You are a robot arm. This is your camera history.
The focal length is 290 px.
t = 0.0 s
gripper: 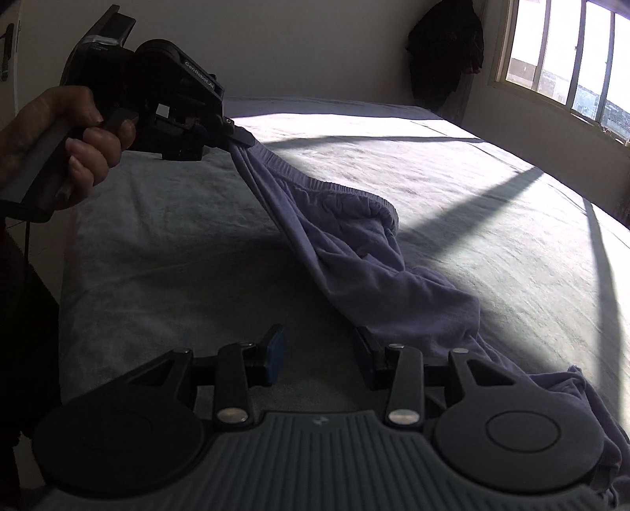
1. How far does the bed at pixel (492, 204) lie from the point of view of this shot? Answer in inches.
Roughly 22.2 in
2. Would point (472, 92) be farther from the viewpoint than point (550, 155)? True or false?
True
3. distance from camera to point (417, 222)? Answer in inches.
Roughly 16.3 in
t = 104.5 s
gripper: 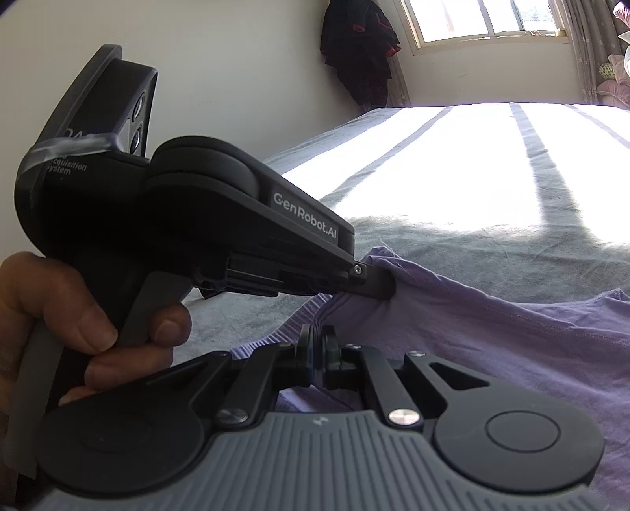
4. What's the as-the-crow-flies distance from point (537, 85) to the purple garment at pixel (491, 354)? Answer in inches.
Roughly 99.4 in
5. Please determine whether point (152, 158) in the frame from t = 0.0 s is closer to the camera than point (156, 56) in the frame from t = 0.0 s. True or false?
False
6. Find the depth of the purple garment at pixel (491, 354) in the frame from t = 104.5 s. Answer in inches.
Roughly 5.3 in
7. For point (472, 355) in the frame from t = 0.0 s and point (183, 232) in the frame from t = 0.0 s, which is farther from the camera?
Point (183, 232) in the frame from t = 0.0 s
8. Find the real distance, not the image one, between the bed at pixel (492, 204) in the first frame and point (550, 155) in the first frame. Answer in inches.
Roughly 78.1 in
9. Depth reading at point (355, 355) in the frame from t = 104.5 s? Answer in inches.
Roughly 3.8 in
